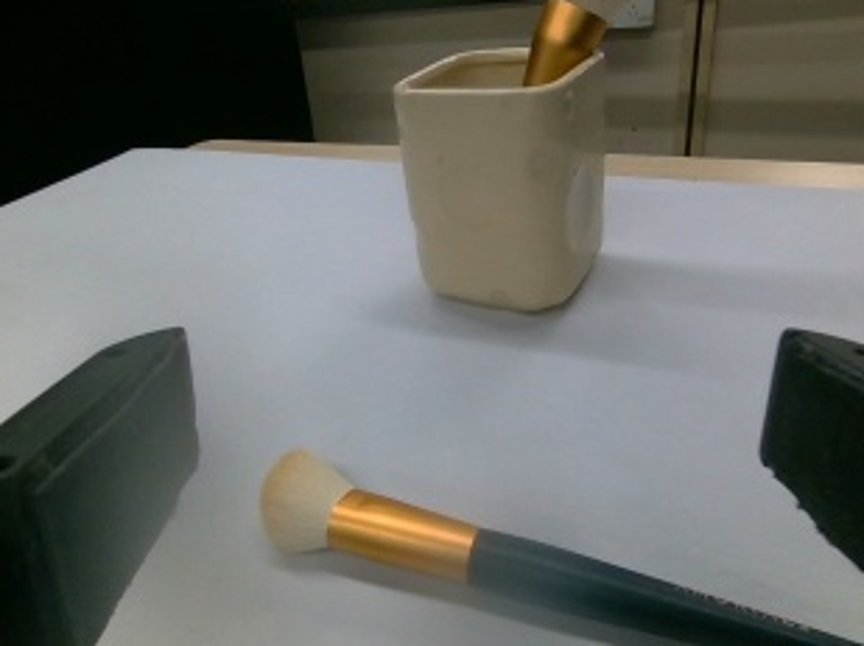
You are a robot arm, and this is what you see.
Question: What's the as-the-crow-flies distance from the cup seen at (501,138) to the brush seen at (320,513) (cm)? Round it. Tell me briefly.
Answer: It's about 16 cm.

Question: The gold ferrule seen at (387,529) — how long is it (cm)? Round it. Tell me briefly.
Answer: It's about 4 cm long.

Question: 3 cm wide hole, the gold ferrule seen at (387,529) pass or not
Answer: yes

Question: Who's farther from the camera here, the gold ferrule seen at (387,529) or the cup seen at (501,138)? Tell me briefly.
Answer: The cup is farther.

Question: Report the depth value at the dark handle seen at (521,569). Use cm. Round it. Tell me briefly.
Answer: 17 cm.

